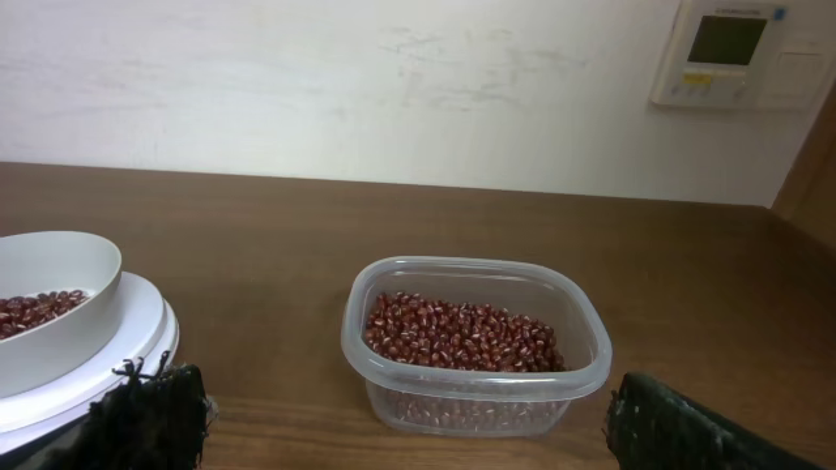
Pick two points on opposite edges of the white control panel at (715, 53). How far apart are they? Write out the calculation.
True size: about 14.7 cm
Edges: (666, 50), (776, 58)
Size in the image = sqrt((776 - 666)^2 + (58 - 50)^2) = 110 px
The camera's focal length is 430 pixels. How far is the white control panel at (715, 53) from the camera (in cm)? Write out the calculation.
Distance from the camera = focal length * true size / size in the image = 430 * 14.7 / 110 = 57.5 cm
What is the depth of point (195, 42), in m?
0.533
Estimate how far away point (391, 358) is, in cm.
26.4
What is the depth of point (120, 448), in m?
0.068
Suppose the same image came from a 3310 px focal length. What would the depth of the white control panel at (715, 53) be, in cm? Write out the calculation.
Distance from the camera = focal length * true size / size in the image = 3310 * 14.7 / 110 = 442.3 cm
